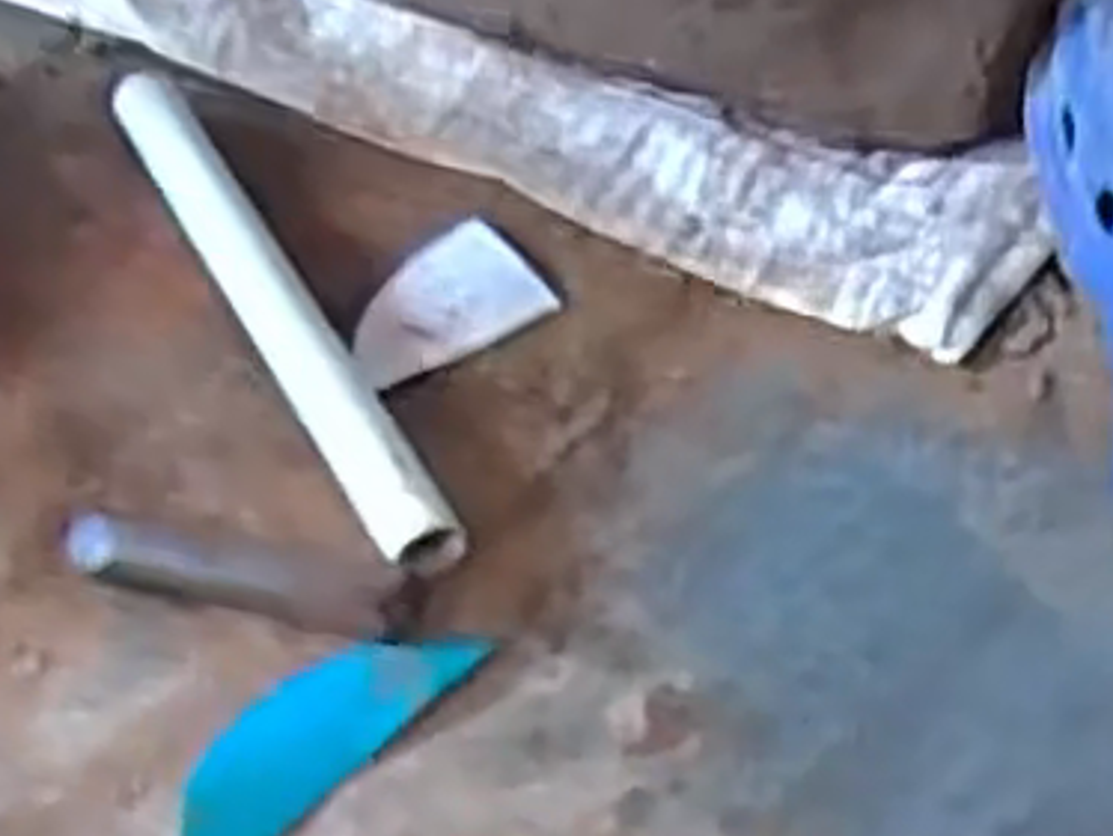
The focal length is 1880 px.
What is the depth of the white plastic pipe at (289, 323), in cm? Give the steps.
Edge pixels: (128, 74), (440, 571)
Real size ≈ 21.1 cm
Size in the image = √((440 - 128)² + (571 - 74)²) = 587 px
Depth = focal length · real size / size in the image = 1880 · 21.1 / 587 = 67.6 cm
